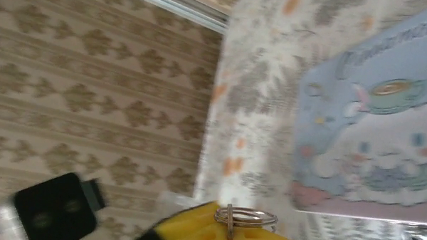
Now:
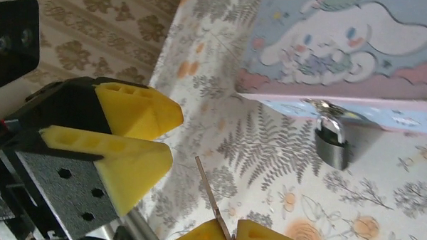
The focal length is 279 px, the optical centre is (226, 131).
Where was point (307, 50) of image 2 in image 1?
[367, 161]
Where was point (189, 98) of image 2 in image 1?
[240, 197]
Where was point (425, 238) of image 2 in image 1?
out of view
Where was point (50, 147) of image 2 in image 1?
out of view
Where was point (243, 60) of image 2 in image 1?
[292, 169]
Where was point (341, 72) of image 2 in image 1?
[422, 189]
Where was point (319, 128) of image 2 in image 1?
out of view
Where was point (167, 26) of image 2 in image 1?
[203, 123]
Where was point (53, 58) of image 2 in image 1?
[106, 176]
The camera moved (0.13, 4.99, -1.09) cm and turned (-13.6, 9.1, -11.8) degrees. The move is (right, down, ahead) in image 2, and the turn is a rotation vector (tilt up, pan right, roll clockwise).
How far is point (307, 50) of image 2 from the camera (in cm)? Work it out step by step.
Match in image 1: (367, 161)
Lens distortion: small
With the camera's turn undone = (367, 161) rotated by (13.6, -9.1, 11.8) degrees = (313, 117)
Parallax in y = 117 − 50 = 67 px
Pixels from centre = 117 − 131 = -14 px
Depth = (focal length × move down − pixels from centre × move ahead) ÷ parallax = (279 × 4.99 − (-14) × (-1.09)) ÷ 67 = (1392.21 − 15.26) ÷ 67 = 1376.95 ÷ 67 = 20.6 cm
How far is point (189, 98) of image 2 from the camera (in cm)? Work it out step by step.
Match in image 1: (240, 197)
Lens distortion: small
With the camera's turn undone = (240, 197) rotated by (13.6, -9.1, 11.8) degrees = (189, 127)
Parallax in y = 127 − 98 = 29 px
Pixels from centre = 127 − 131 = -4 px
Depth = (focal length × move down − pixels from centre × move ahead) ÷ parallax = (279 × 4.99 − (-4) × (-1.09)) ÷ 29 = (1392.21 − 4.36) ÷ 29 = 1387.85 ÷ 29 = 47.9 cm
